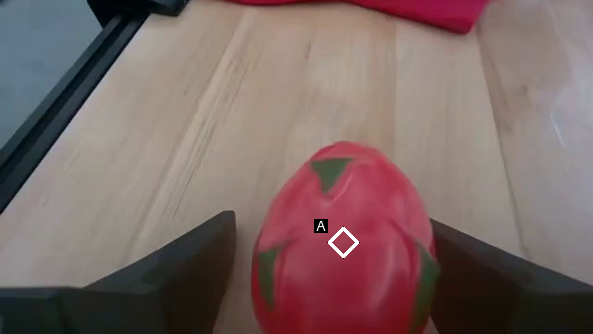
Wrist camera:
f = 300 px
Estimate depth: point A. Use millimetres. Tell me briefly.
70 millimetres from the camera.
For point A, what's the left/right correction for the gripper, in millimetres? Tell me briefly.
Estimate: 1 millimetre to the right.
